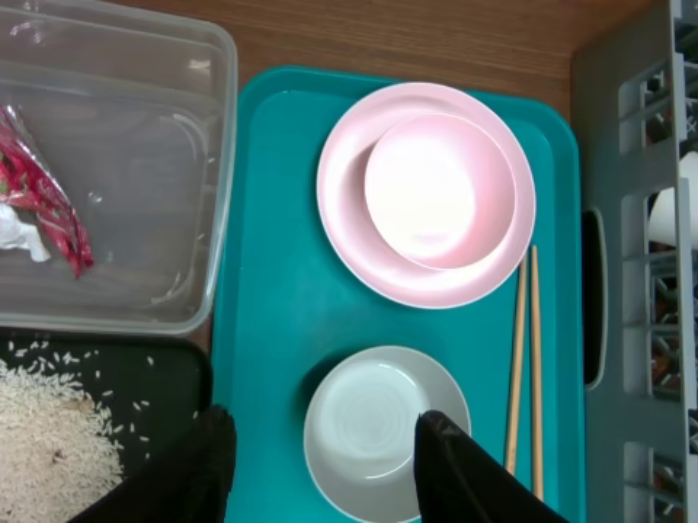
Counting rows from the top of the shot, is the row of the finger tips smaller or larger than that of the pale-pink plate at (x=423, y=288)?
Larger.

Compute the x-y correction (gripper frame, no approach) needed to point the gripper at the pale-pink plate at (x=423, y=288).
Right by 77 millimetres; down by 112 millimetres.

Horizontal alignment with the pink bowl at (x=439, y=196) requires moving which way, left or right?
Right.

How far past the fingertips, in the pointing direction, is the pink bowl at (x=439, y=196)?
Roughly 308 millimetres.

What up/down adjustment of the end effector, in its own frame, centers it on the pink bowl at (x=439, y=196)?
Down by 52 millimetres.

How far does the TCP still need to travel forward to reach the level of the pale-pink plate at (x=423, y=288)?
Roughly 258 millimetres.

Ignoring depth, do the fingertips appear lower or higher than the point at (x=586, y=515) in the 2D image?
Higher.

